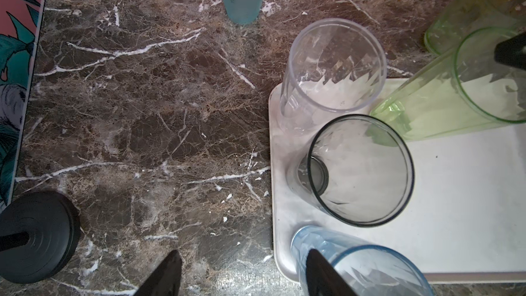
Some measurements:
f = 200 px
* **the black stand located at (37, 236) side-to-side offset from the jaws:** 10.8in to the left.
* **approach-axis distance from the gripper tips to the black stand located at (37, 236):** 4.8in.
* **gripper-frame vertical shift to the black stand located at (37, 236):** 5.1in down.
